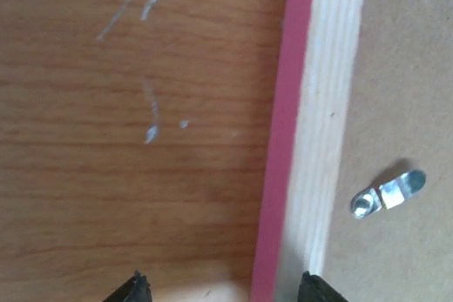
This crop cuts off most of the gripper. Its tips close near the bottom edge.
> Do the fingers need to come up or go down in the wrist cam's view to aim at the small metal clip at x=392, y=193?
up
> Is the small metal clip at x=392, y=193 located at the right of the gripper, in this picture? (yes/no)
yes
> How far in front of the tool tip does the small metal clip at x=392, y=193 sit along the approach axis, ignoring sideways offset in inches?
1.1
